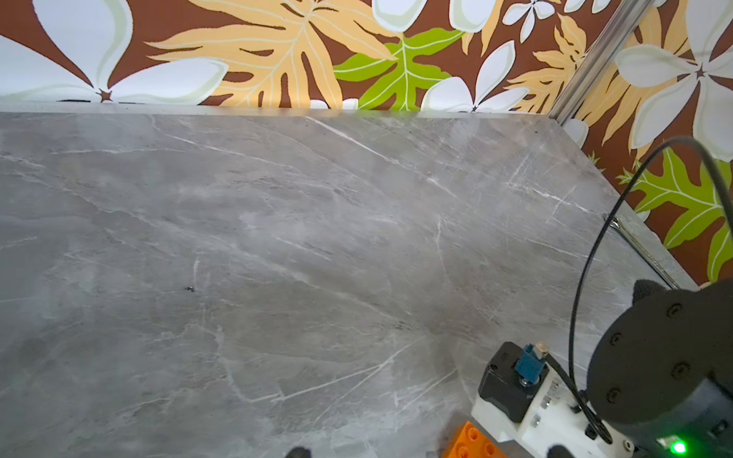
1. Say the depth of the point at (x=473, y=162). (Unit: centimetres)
52.4
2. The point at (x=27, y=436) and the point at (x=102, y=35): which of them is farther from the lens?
point at (x=102, y=35)
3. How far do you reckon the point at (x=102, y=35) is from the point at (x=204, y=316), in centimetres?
27.1
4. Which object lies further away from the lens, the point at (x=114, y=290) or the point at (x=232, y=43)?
point at (x=232, y=43)
